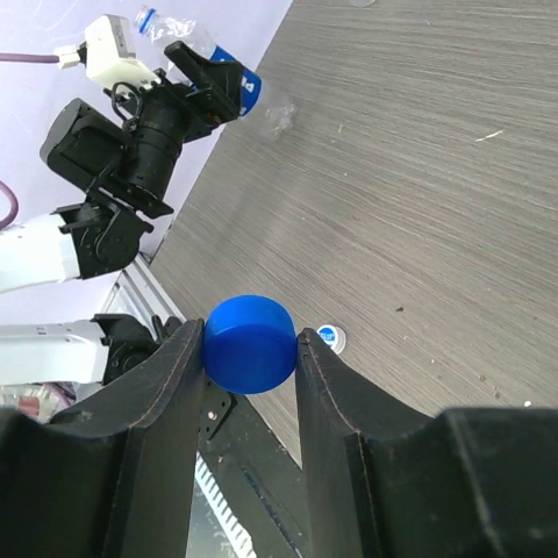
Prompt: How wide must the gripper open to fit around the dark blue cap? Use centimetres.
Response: 2.7

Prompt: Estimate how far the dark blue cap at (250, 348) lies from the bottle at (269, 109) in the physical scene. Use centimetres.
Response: 59.6

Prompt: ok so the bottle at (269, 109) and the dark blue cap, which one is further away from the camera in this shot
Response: bottle

